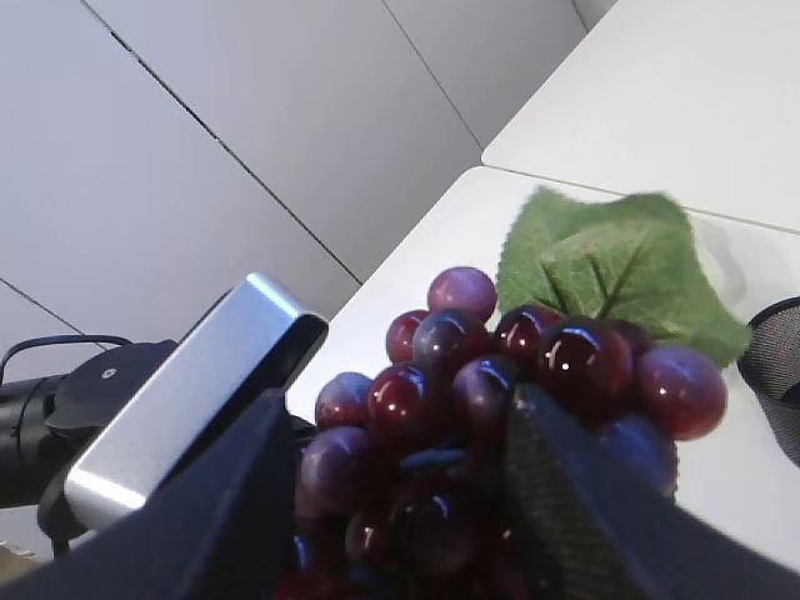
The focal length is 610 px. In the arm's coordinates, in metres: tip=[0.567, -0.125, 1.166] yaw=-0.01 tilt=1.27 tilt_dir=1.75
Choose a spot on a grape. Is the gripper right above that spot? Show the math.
Grape: pixel (665, 399)
Where the gripper would land: (414, 421)
Gap right in the picture ≈ 0.046 m
Gap up in the picture ≈ -0.001 m
Picture right, in the arm's axes = (cos(yaw), sin(yaw)) = (cos(-0.01), sin(-0.01)) = (1.000, -0.010)
Picture up, in the arm's axes = (-sin(yaw), cos(yaw)) = (0.010, 1.000)
Move = gap right × picture right + gap up × picture up = 0.046 × (1.000, -0.010) + (-0.001) × (0.010, 1.000) = (0.046, -0.001) m
New position = tip + move = (0.567, -0.125) + (0.046, -0.001) = (0.613, -0.126) m
Length of the move = √(0.046² + (-0.001)²) = 0.046 m
Lined up (within 0.02 m)? 0.046 ≥ 0.02, so no
